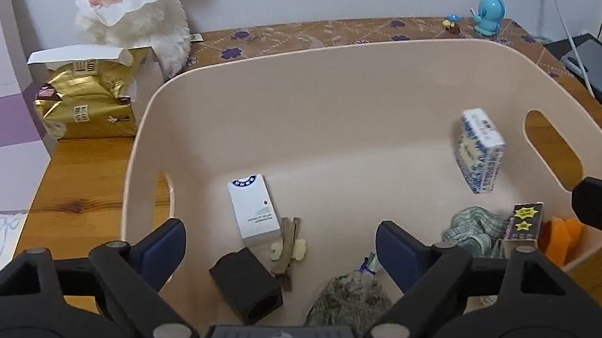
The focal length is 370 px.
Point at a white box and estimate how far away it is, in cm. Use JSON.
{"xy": [252, 203], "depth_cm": 28.9}
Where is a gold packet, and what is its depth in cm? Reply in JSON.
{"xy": [97, 94], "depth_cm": 36.7}
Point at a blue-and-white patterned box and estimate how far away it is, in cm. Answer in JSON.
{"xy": [481, 145], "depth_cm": 26.1}
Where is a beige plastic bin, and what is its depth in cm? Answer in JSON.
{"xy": [349, 132], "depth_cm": 31.2}
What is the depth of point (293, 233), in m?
0.271
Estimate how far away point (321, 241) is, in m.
0.275
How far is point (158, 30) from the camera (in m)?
0.428
